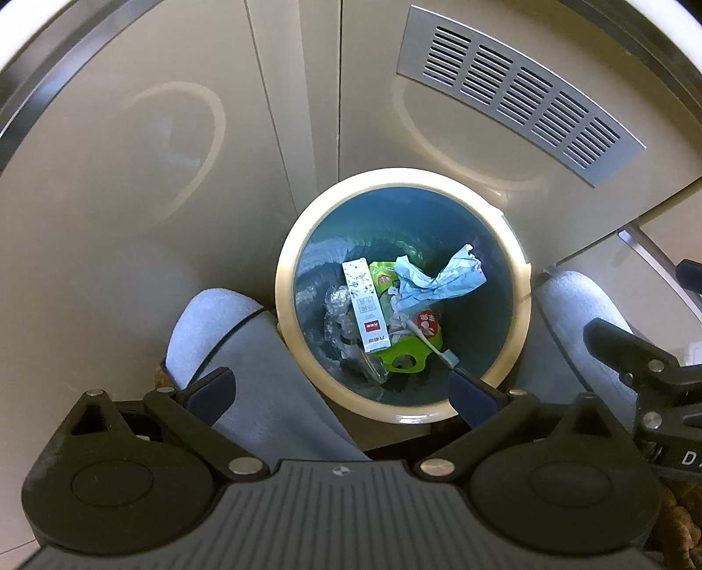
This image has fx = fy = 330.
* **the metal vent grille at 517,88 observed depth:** 214 mm
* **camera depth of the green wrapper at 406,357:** 472 mm
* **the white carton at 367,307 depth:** 489 mm
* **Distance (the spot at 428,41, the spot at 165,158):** 234 mm
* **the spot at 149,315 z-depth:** 283 mm
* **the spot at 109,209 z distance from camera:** 172 mm
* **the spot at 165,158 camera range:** 201 mm
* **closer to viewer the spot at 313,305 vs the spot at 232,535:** the spot at 232,535
